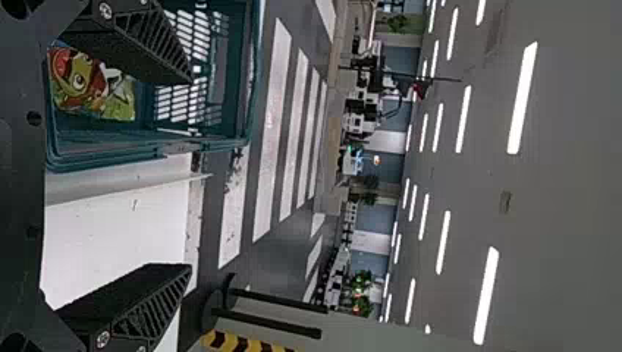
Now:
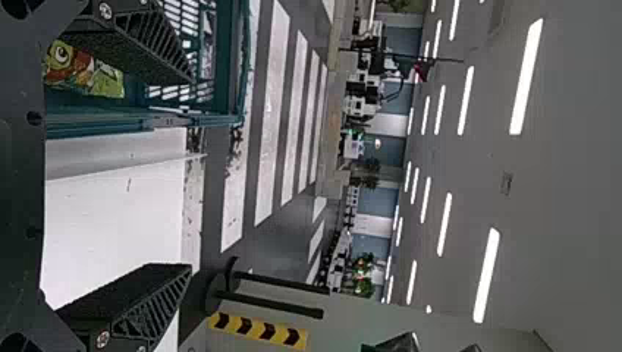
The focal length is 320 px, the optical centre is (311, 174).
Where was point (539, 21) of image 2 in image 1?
[533, 44]
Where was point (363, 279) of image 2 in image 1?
[361, 297]
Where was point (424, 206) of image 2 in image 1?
[423, 223]
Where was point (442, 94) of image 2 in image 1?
[440, 112]
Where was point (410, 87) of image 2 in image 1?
[408, 105]
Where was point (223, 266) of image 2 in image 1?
[220, 282]
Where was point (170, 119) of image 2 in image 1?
[182, 146]
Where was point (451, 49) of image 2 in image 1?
[448, 68]
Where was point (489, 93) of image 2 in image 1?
[486, 112]
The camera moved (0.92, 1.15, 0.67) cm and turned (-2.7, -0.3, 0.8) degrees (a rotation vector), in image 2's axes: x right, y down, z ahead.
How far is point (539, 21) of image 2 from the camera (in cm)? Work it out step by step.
In image 1: (533, 44)
Lens distortion: small
Without the rotation = (533, 44) rotated by (2.7, 0.3, -0.8) degrees = (538, 22)
Disparity in x = 538 - 539 = -1 px, too small to triangulate
Depth ≈ 343.1 cm
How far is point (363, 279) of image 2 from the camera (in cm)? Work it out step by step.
In image 1: (361, 297)
Lens distortion: small
Without the rotation = (361, 297) rotated by (2.7, 0.3, -0.8) degrees = (363, 279)
Disparity in x = 363 - 363 = 0 px, too small to triangulate
Depth ≈ 1050.1 cm
